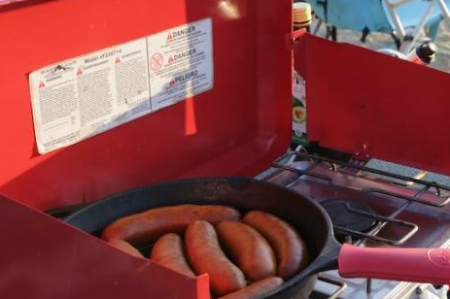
- Say the depth of the red stove lid. Use meters. Format: JSON
- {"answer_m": 1.37}
- Say the depth of the grilled sausage link @ (165, 221). Use meters. Format: JSON
- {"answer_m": 1.30}
- Say the depth of point (122, 212). Use meters. Format: JSON
- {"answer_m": 1.33}
- Say the depth of the plastic bottle. Use meters. Format: JSON
- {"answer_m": 1.66}
